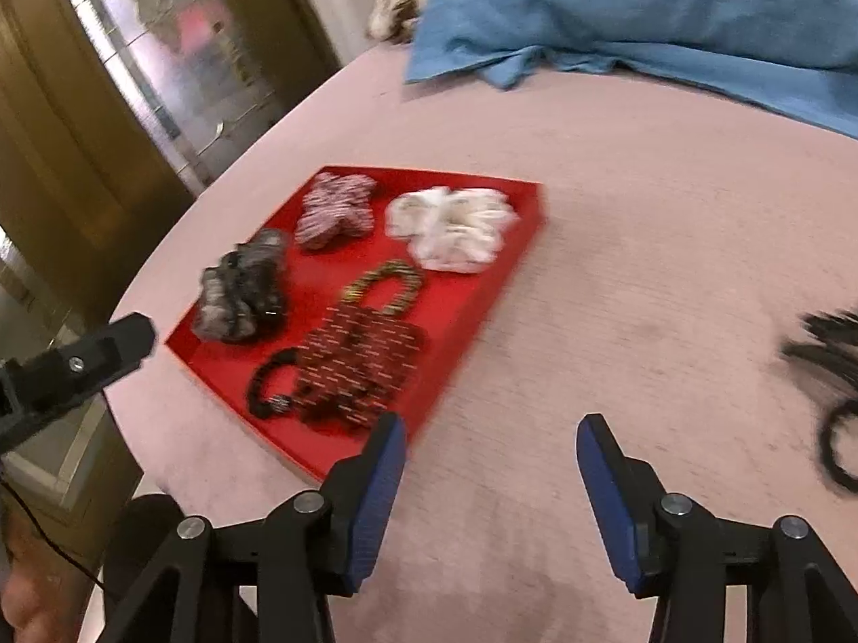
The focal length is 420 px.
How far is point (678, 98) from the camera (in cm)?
38.4
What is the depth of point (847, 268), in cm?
21.6
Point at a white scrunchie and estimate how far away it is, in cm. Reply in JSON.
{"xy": [454, 229], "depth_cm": 26.6}
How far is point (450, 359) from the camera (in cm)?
22.7
